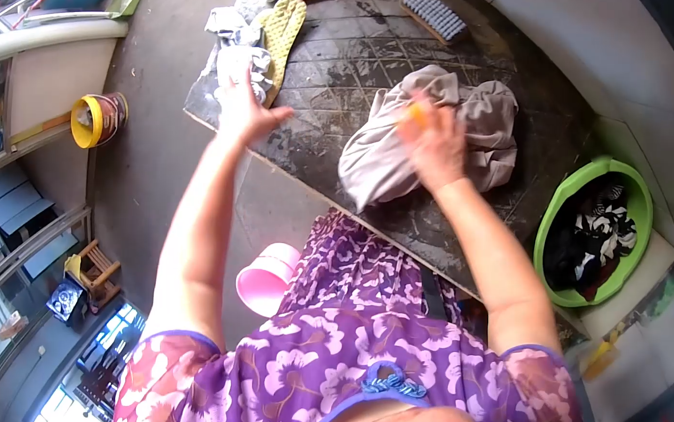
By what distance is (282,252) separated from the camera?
1.40m

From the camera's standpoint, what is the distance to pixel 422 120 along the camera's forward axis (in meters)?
0.42

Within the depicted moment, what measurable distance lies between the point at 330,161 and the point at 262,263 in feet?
3.00

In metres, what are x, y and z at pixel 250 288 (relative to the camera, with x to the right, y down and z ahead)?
(-0.409, 0.354, 1.319)

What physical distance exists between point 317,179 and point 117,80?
1.80 m

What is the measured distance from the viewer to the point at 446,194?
42.9cm

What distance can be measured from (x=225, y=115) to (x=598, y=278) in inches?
36.81

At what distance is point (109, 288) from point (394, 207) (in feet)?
10.01

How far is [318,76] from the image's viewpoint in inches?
19.40

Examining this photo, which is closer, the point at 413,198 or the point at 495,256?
the point at 495,256

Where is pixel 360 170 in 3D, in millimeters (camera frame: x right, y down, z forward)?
(38, -69, 494)

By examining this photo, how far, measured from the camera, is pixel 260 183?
1.45 meters

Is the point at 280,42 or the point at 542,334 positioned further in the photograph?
the point at 280,42

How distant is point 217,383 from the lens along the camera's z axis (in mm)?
184

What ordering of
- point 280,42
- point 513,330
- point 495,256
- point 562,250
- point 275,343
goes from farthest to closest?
point 562,250
point 280,42
point 495,256
point 513,330
point 275,343

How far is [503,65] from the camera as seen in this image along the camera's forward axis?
0.45m

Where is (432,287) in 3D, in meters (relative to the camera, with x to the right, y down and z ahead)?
(0.171, 0.136, 0.501)

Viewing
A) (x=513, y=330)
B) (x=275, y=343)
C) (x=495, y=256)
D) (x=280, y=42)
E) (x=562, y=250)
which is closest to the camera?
(x=275, y=343)

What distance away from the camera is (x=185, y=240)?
12.93 inches

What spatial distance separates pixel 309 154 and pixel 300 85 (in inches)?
5.09

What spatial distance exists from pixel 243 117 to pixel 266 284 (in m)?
1.05

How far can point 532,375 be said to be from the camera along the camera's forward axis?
0.602ft
